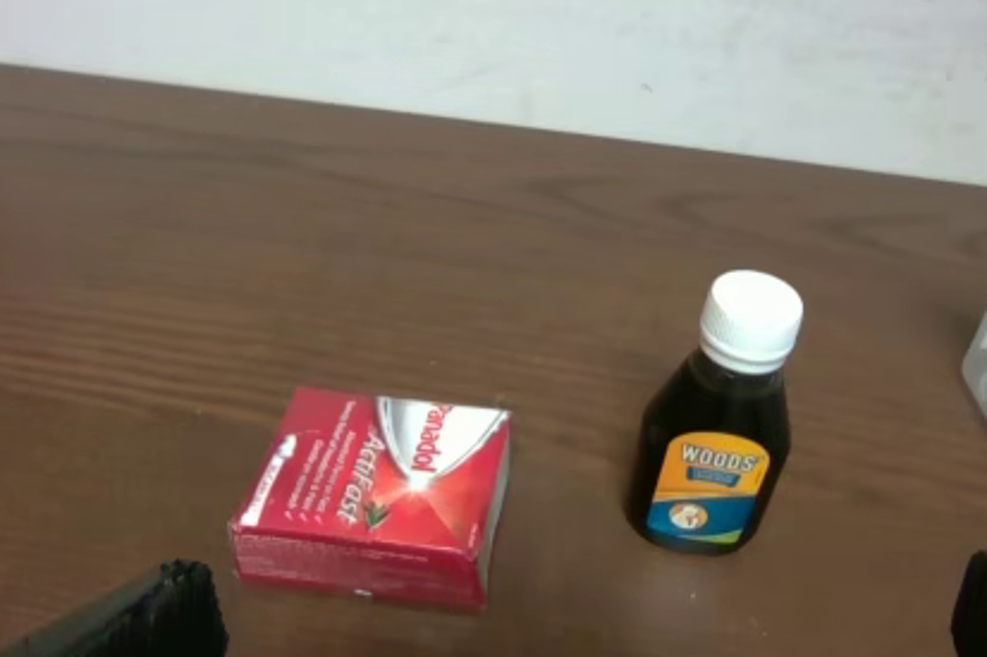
[INFO] width of the red box in scene: 8.3 centimetres
[INFO] the red box depth value: 26.1 centimetres
[INFO] grip width for the bottle: 4.6 centimetres
